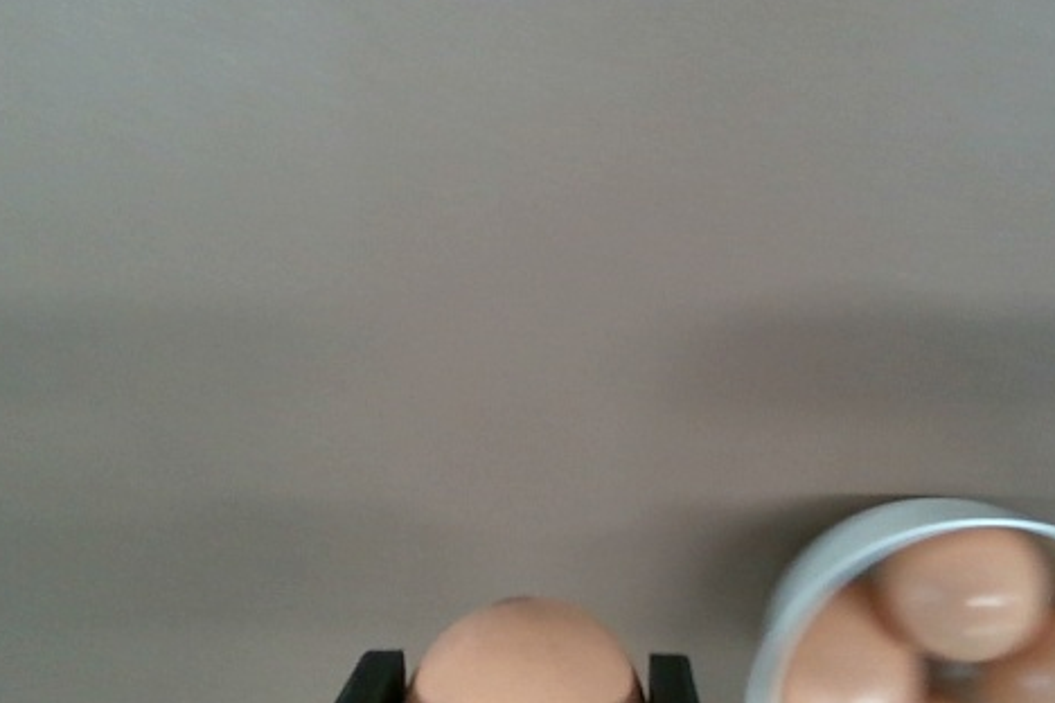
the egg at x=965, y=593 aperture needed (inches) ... 1.8
